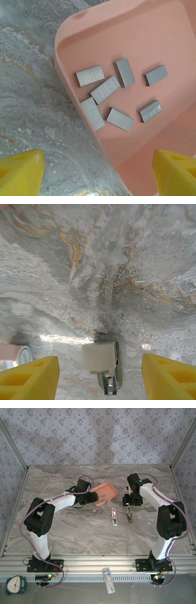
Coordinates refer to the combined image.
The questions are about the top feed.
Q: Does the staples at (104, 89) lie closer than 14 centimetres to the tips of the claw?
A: Yes.
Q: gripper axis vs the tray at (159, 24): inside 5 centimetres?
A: No.
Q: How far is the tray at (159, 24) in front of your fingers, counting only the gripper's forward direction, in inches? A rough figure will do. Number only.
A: 5
